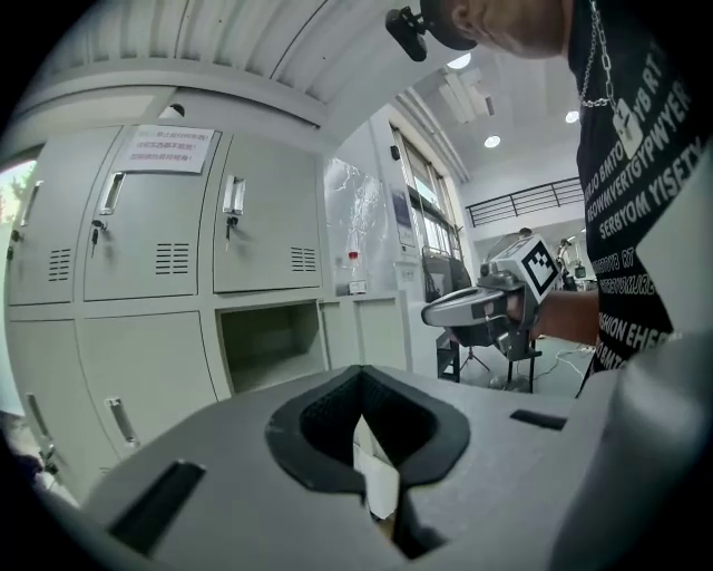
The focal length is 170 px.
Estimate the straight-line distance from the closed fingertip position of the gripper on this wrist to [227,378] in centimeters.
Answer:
35.1

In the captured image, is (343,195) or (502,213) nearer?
(343,195)

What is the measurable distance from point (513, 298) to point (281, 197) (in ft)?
1.68

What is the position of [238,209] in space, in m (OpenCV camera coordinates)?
(-0.267, -0.168, 0.313)

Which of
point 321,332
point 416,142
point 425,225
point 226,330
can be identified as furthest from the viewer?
point 416,142

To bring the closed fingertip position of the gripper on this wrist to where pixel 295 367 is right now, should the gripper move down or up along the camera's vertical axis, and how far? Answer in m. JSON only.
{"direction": "down", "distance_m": 0.219}

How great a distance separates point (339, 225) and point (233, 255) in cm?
40.2

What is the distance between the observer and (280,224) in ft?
1.26

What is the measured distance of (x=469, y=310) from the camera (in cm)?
17.6

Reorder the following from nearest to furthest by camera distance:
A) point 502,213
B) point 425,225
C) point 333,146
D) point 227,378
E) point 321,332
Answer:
point 227,378
point 321,332
point 333,146
point 425,225
point 502,213

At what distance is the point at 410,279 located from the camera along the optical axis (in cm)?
168.1

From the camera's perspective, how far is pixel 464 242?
437.4 centimetres

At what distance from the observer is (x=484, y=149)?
3806mm

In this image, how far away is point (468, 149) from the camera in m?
3.87

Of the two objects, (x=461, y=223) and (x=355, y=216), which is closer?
(x=355, y=216)

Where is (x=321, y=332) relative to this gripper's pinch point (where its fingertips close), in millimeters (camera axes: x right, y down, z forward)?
(-106, 77, 324)

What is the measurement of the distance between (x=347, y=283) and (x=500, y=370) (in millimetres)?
2085

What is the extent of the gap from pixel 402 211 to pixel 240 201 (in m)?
1.71

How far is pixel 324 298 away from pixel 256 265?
192mm

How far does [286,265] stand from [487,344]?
16.82 inches

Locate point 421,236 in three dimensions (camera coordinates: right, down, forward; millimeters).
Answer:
(1036, -769, 2602)

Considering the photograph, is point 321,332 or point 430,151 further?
point 430,151

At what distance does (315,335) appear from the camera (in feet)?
1.92

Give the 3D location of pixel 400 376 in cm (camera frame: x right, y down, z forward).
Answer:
(2.5, 5.6, 9.3)

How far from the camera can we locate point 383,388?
3.27 inches

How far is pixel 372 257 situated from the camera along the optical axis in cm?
72.3

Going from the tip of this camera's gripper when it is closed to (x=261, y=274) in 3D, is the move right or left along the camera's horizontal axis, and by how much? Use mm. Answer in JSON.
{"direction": "left", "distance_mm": 222}
